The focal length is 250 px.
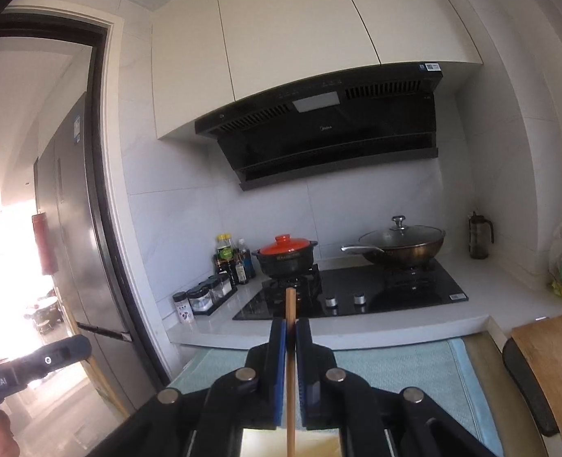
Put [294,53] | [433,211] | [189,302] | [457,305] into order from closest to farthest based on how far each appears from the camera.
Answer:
[457,305]
[294,53]
[189,302]
[433,211]

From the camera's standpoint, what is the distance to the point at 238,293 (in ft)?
3.513

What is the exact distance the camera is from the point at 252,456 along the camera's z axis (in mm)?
236

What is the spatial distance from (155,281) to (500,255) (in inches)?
51.49

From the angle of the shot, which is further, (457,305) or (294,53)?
(294,53)

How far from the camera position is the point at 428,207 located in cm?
98.1

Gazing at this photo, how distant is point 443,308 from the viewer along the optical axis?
555 millimetres

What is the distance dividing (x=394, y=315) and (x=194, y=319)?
2.271ft

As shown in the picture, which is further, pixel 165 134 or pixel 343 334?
pixel 165 134

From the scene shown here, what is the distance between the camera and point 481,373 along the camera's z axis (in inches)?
13.37

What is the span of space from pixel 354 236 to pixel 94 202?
108.8 centimetres

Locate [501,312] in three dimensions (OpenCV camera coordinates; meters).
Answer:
(0.569, 0.194, 0.430)

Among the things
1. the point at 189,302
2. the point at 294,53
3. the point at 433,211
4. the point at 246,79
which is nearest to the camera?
the point at 294,53

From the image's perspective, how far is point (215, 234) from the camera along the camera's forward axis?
1.238m

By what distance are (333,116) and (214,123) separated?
44.1cm

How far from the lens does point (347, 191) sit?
3.602 ft

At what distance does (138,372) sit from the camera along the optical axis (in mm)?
855

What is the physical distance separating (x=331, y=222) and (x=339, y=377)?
1095 millimetres

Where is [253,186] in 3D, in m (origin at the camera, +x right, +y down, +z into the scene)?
(-0.128, -0.195, 1.145)

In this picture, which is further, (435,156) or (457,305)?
(435,156)

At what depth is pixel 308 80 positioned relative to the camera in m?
0.710

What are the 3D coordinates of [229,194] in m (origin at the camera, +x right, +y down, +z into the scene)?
(-0.268, -0.180, 1.277)

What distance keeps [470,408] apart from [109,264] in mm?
1089
